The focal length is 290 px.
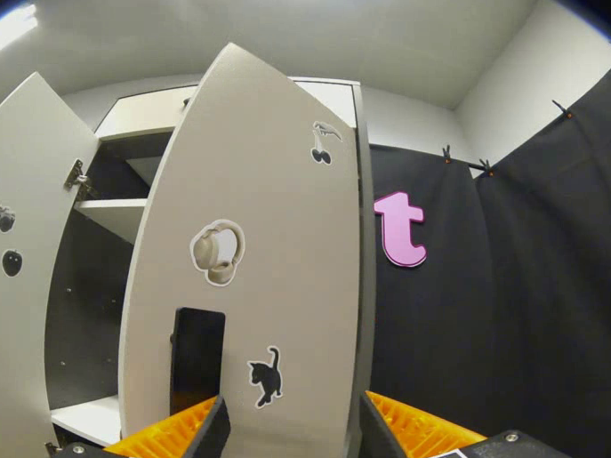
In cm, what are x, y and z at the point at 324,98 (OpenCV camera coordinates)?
(3.6, -26.9, 46.2)

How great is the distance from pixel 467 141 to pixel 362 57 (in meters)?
0.948

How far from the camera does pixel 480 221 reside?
849mm

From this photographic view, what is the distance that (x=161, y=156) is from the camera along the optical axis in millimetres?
529

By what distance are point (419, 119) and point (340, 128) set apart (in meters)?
1.658

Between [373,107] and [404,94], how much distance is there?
1.226ft

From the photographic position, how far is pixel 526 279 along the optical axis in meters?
0.661

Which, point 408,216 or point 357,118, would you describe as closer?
point 357,118

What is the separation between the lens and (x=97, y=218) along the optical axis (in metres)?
0.457

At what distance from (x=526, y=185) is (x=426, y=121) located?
1161 millimetres

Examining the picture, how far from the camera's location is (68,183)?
0.364 metres

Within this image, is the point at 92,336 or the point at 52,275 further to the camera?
the point at 92,336

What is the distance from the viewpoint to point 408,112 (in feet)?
5.670

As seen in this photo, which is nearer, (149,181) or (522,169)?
(149,181)

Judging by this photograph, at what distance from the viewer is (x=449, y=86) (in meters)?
1.634

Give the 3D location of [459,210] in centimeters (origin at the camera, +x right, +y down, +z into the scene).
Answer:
(52.2, -8.6, 86.5)

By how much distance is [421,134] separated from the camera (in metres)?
1.625

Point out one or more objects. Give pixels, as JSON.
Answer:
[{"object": "dark handle", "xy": [197, 358]}]
